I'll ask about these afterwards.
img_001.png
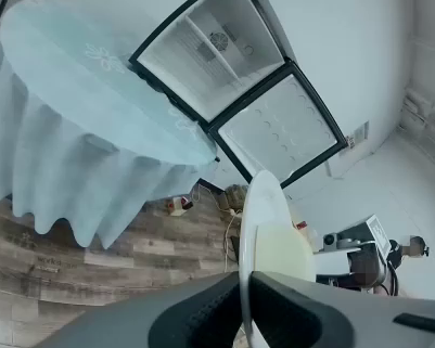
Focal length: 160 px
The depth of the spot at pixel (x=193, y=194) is 173 cm.
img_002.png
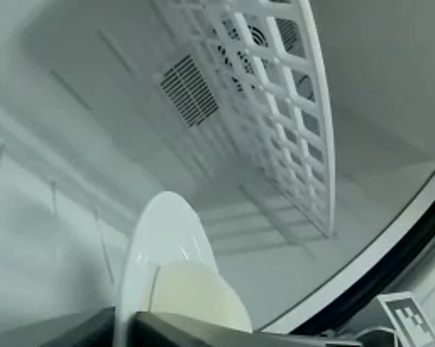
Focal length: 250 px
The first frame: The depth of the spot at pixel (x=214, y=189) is 208 cm.
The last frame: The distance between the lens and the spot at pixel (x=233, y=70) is 24 cm.
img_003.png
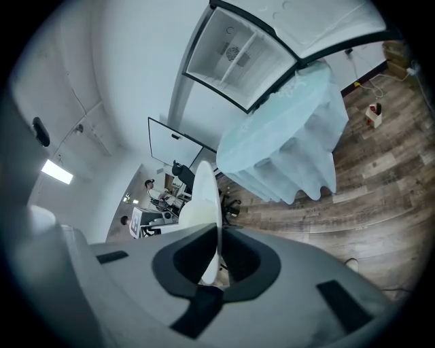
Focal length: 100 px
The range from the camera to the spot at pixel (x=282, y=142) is 28 cm.
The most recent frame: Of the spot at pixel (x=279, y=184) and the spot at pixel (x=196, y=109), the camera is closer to the spot at pixel (x=279, y=184).
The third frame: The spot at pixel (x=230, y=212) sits 137 cm from the camera.
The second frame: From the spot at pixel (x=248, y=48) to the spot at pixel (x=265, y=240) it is 26 cm.
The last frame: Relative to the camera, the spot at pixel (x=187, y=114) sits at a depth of 134 cm.
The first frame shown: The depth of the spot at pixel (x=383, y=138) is 186 cm.
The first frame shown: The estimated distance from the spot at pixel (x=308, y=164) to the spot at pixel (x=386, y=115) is 232 cm.
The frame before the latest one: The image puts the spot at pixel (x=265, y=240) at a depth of 36 cm.
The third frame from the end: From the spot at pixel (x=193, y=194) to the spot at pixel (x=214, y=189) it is 41 cm.
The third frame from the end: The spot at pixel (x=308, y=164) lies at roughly 61 cm from the camera.
